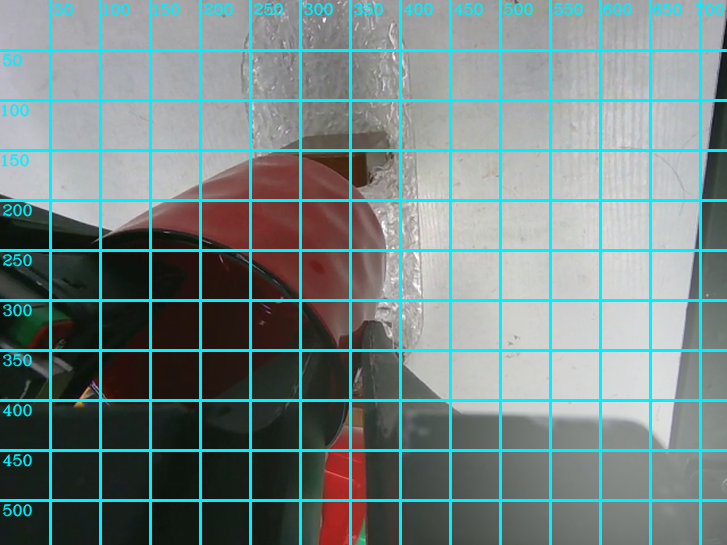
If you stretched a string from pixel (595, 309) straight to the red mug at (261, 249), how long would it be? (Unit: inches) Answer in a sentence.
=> They're about 11.4 inches apart.
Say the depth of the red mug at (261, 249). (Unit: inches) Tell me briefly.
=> About 4.4 inches.
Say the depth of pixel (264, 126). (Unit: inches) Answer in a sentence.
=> I'd estimate 12.6 inches.
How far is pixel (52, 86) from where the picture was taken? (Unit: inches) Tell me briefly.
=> Approximately 13.6 inches.
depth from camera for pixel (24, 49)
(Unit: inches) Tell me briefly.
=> 13.3 inches or so.
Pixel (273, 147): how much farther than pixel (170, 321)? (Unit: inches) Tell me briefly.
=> 6.4 inches behind.
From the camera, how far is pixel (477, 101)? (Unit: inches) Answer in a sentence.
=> The depth is 11.1 inches.
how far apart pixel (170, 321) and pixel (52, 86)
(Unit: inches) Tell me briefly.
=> Roughly 11.8 inches.
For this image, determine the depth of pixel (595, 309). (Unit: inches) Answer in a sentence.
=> The camera is 12.7 inches from pixel (595, 309).
